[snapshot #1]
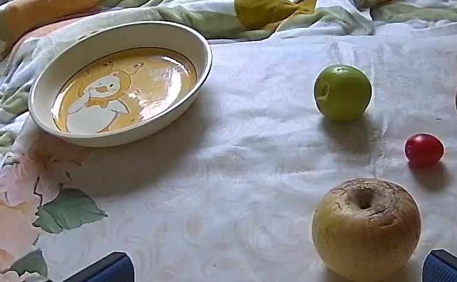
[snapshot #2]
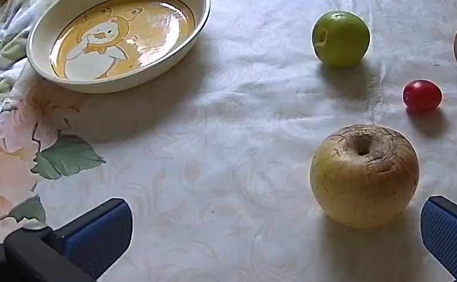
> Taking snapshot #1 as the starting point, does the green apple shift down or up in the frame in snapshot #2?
up
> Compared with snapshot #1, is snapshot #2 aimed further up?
no
